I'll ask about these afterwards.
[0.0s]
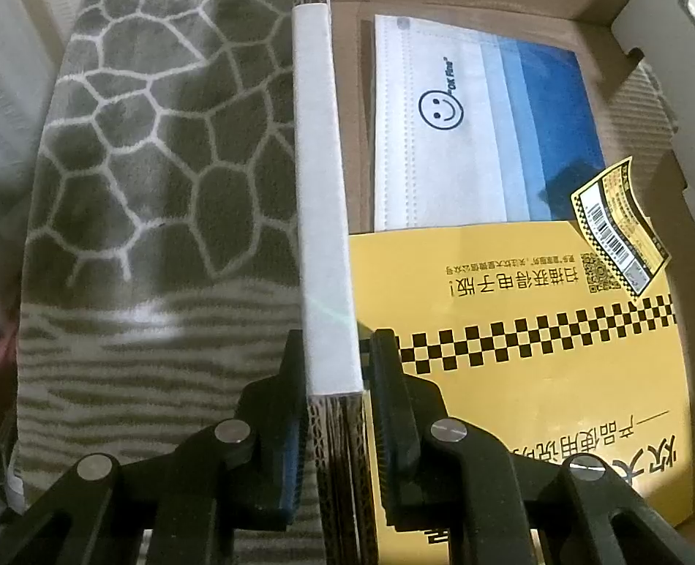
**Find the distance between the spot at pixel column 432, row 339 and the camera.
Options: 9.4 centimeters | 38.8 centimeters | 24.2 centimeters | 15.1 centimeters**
15.1 centimeters

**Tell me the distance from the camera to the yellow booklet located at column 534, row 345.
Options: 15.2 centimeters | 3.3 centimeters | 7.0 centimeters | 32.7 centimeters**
15.2 centimeters

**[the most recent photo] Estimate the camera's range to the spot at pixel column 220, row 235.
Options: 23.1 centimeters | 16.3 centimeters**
16.3 centimeters

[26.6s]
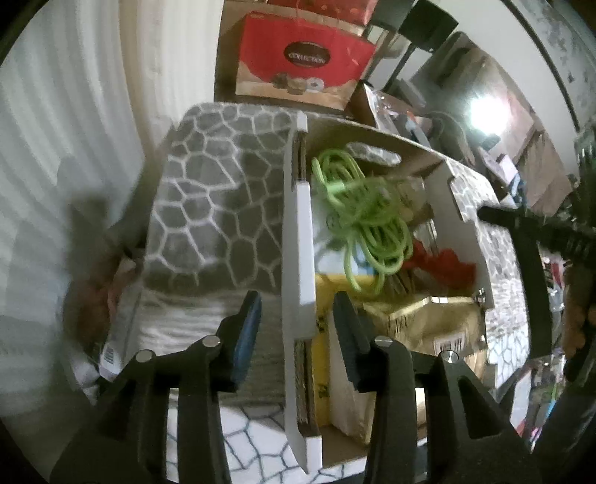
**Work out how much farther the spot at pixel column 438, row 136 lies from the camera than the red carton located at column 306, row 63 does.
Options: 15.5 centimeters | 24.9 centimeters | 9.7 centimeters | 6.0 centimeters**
24.9 centimeters

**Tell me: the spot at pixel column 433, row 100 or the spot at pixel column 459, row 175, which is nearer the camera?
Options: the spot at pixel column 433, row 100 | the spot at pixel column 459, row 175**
the spot at pixel column 459, row 175

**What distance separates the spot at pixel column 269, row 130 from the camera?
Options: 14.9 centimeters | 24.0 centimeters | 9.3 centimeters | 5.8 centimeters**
24.0 centimeters

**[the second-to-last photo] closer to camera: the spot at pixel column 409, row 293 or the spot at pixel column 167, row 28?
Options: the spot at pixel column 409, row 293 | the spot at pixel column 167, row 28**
the spot at pixel column 409, row 293

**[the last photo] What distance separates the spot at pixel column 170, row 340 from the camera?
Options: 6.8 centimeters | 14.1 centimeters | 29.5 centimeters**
14.1 centimeters

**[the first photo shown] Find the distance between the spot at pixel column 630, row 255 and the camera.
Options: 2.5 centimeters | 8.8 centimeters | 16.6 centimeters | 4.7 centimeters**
16.6 centimeters

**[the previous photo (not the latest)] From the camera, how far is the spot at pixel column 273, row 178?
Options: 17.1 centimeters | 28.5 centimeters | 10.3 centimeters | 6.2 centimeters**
17.1 centimeters

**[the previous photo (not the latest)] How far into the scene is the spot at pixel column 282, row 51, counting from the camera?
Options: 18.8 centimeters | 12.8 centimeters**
18.8 centimeters

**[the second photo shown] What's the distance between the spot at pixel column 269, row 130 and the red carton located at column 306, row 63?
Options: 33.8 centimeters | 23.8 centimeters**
33.8 centimeters

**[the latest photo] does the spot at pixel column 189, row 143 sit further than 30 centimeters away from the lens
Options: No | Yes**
No

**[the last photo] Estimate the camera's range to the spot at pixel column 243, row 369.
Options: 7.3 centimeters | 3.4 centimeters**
7.3 centimeters

